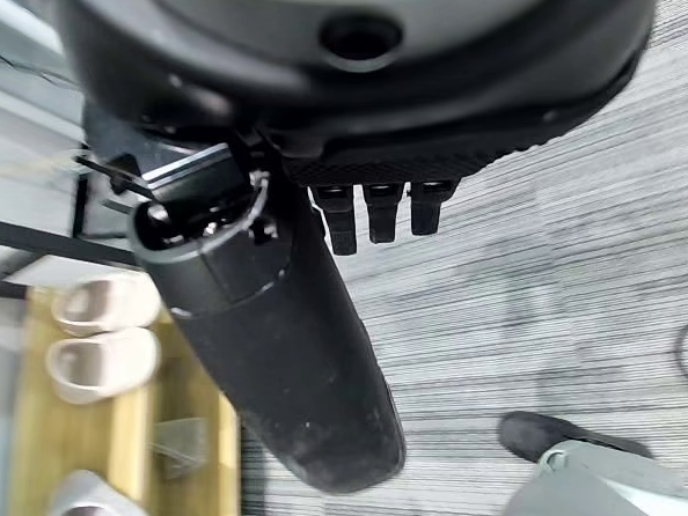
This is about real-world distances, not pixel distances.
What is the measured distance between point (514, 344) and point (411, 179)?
57.9 cm

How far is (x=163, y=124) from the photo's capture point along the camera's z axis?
5.5cm

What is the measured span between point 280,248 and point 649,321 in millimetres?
620

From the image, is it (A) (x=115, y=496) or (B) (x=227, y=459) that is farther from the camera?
(B) (x=227, y=459)

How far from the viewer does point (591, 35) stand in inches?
1.77

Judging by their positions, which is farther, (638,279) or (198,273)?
(638,279)

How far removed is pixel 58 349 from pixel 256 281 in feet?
2.13

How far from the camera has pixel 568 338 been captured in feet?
1.74

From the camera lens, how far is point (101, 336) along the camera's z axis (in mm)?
552

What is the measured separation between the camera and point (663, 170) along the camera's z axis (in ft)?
1.70

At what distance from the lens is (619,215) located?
1.753 ft

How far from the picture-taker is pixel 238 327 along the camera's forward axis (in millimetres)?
71

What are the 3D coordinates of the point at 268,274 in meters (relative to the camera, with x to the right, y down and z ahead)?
(-0.015, 0.003, 0.068)

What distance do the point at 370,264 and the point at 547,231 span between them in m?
0.32

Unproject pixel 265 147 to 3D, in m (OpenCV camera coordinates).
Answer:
(-0.013, -0.019, 0.061)

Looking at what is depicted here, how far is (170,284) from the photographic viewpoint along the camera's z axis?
6.6 centimetres

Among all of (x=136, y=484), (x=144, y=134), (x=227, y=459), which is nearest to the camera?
(x=144, y=134)

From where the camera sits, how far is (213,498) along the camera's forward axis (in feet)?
2.12

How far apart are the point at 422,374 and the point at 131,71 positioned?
0.64 metres

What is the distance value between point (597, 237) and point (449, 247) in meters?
0.22

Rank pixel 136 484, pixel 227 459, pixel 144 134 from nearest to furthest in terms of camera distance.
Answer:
pixel 144 134 < pixel 136 484 < pixel 227 459

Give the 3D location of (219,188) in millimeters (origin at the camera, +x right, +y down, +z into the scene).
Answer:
(-22, -12, 62)

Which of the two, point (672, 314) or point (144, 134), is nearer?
point (144, 134)
